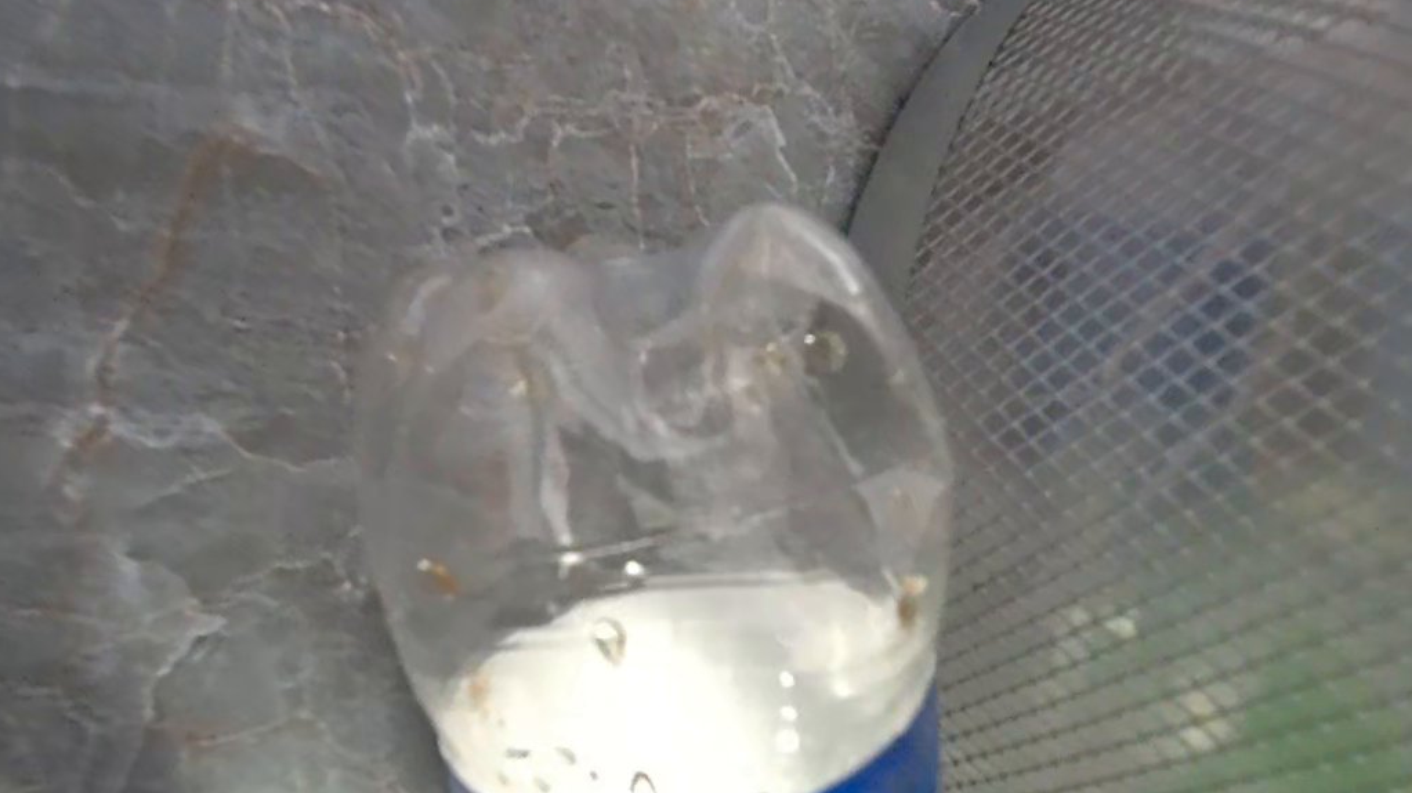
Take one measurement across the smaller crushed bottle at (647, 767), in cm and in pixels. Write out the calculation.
Actual size ≈ 4.8 cm
Edges: (454, 783), (936, 745)
Size in the image = √((936 - 454)² + (783 - 745)²) = 483 px
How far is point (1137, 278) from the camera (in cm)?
11.3
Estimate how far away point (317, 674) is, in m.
0.116
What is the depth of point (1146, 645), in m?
0.108
